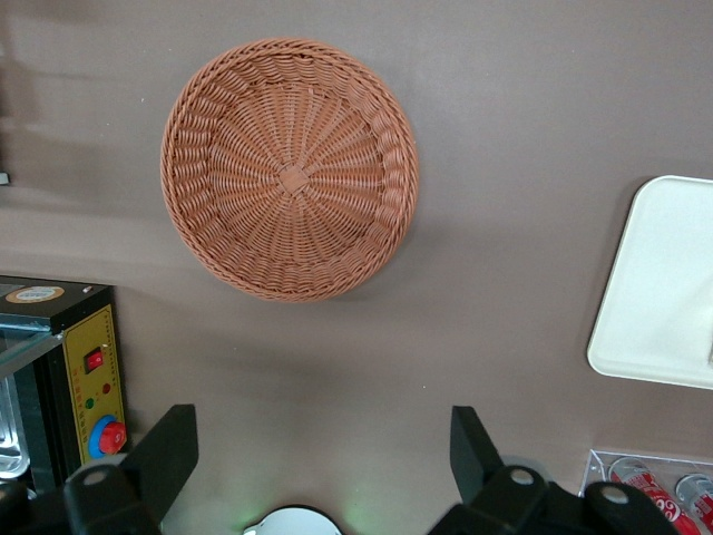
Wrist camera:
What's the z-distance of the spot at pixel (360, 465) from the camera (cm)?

66.3 centimetres

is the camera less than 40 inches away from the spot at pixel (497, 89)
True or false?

True

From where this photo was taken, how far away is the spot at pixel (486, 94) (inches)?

19.5 inches

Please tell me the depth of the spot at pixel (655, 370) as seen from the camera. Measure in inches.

22.8 inches

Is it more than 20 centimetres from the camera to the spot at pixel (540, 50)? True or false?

True

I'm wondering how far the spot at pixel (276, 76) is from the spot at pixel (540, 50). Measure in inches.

11.7 inches

